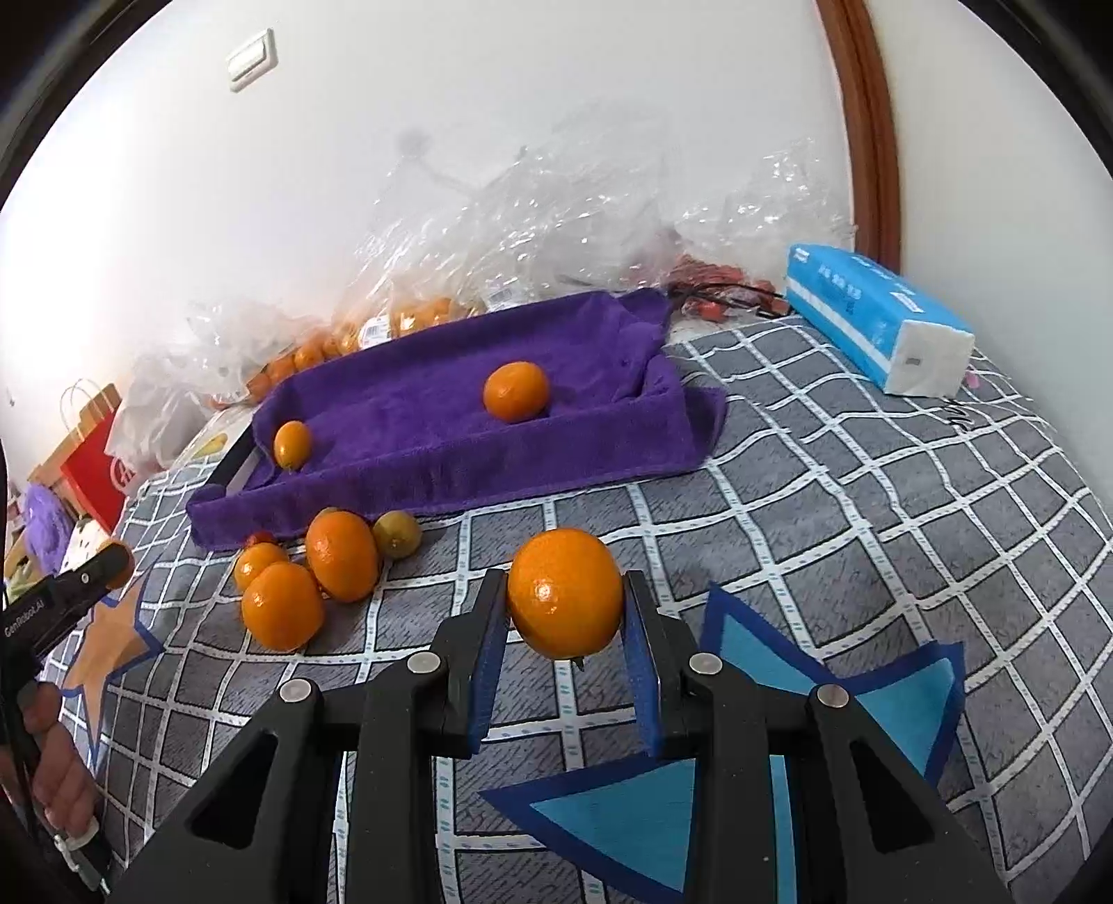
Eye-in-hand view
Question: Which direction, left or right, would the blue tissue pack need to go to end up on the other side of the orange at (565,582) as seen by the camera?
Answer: Left.

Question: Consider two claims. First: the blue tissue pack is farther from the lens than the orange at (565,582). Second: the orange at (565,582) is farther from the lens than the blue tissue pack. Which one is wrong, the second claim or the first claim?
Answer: The second claim.

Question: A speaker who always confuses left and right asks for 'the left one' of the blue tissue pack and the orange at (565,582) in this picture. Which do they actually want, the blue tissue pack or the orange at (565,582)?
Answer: The blue tissue pack.

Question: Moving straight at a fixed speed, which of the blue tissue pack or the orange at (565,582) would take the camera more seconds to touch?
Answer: The blue tissue pack.

